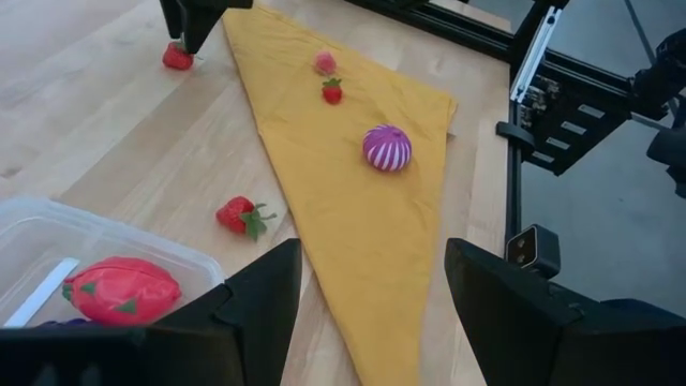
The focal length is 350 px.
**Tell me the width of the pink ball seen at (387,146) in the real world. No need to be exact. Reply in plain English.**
5 cm, roughly.

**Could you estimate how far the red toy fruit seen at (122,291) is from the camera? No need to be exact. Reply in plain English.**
About 23 cm from the camera.

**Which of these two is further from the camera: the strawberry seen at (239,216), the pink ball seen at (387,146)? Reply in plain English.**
Probably the pink ball.

